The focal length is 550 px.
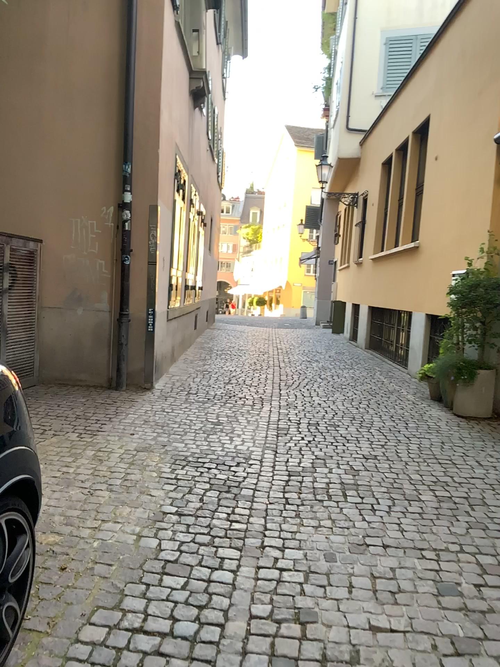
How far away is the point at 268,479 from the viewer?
12.2 feet

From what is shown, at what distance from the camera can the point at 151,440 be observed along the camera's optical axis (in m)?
4.45

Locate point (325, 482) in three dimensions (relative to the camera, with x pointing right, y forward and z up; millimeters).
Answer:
(511, 3699, -1040)

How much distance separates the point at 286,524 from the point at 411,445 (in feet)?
6.51

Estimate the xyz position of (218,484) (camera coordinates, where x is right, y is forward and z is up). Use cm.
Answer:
(-19, 356, -102)

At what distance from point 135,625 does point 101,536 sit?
710 mm

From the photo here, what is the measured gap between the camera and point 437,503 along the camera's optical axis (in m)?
3.41

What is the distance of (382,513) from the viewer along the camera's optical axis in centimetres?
322

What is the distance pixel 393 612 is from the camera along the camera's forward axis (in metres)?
2.22

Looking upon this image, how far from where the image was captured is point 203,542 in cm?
275

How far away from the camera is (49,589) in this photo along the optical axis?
224cm

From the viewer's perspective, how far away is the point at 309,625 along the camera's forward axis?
83.5 inches

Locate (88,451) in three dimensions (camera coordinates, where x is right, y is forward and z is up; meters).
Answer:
(-1.16, 4.00, -0.90)

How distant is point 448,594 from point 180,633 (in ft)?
3.80

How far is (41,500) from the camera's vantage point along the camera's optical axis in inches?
121
